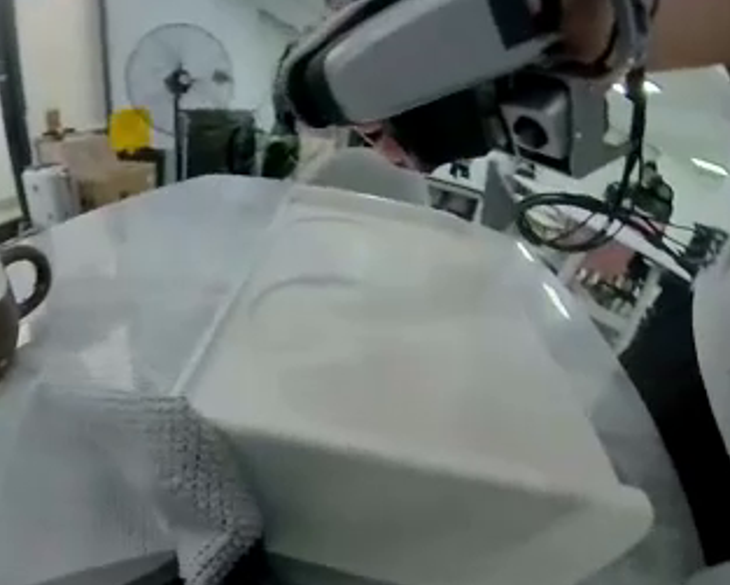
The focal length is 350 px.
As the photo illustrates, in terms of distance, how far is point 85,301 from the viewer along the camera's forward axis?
21.9cm

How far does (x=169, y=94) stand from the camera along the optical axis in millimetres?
2274

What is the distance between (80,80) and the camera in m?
2.252

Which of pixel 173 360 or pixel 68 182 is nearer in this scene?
pixel 173 360

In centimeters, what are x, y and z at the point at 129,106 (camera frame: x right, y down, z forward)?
(-189.7, -183.3, 267.4)

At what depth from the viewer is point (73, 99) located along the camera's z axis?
2.224m

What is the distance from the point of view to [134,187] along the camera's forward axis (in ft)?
7.272

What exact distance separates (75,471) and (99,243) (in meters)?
0.301

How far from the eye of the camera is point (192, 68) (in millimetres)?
2417

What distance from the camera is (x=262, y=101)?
364.6 centimetres

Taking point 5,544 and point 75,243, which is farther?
point 75,243

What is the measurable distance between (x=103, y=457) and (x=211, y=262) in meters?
0.233

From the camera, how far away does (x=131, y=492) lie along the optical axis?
0.108 m

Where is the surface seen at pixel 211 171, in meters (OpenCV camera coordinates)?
(-1.327, -1.192, 3.126)

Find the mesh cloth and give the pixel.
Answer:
[204,495]

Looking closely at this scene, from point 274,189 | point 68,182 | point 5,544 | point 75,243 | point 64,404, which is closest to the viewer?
point 5,544

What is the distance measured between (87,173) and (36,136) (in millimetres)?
679

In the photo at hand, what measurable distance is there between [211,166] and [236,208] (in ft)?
9.999
